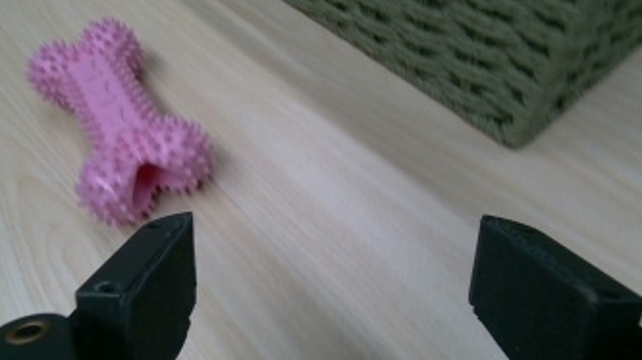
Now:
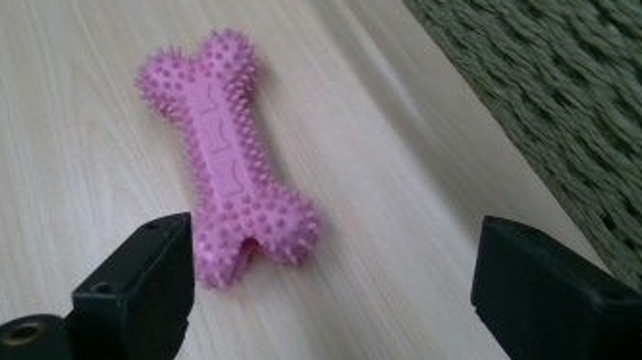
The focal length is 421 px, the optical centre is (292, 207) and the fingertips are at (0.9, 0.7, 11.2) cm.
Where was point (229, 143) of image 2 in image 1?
[115, 95]
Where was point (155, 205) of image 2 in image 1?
[61, 183]
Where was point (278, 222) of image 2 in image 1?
[167, 140]
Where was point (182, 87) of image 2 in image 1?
[67, 66]
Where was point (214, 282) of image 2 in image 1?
[116, 207]
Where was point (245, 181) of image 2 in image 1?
[133, 118]
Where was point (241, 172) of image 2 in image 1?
[129, 113]
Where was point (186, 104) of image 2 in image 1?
[72, 78]
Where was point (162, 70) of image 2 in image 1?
[48, 56]
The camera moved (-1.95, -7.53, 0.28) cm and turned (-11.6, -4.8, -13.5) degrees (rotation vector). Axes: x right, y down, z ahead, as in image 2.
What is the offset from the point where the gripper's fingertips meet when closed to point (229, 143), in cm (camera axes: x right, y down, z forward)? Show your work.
In image 1: (115, 95)
Lens distortion: small
With the camera's turn undone = (115, 95) rotated by (11.6, 4.8, 13.5) degrees = (184, -35)
Disparity in y = -35 - 143 = -178 px
Pixels from centre = -35 - 207 = -242 px
Depth = (focal length × move down - pixels from centre × move ahead) / disparity = (421 × (-7.53) - (-242) × 0.28) / (-178) = (-3170.13 - (-67.76)) / (-178) = -3102.37 / (-178) = 17.4 cm
Right of the camera = (x - centre x) × depth / focal length = (229 - 292) × 17.4 / 421 = -2.6 cm
Down from the camera = (y - centre y) × depth / focal length = (143 - 207) × 17.4 / 421 = -2.6 cm
Offset = (right, down, depth) - fingertips = (-2.6, -2.6, 17.4) - (0.9, 0.7, 11.2) = (-3.5, -3.3, 6.2) cm
Between the fingers? no
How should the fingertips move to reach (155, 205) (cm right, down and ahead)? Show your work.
In image 1: (61, 183)
Lens distortion: small
With the camera's turn undone = (61, 183) rotated by (11.6, 4.8, 13.5) degrees = (118, 49)
Disparity in y = 49 - 205 = -156 px
Pixels from centre = 49 - 207 = -158 px
Depth = (focal length × move down - pixels from centre × move ahead) / disparity = (421 × (-7.53) - (-158) × 0.28) / (-156) = (-3170.13 - (-44.24)) / (-156) = -3125.89 / (-156) = 20.0 cm
Right of the camera = (x - centre x) × depth / focal length = (155 - 292) × 20.0 / 421 = -6.5 cm
Down from the camera = (y - centre y) × depth / focal length = (205 - 207) × 20.0 / 421 = -0.1 cm
Offset = (right, down, depth) - fingertips = (-6.5, -0.1, 20.0) - (0.9, 0.7, 11.2) = (-7.4, -0.8, 8.8) cm
Between the fingers? no
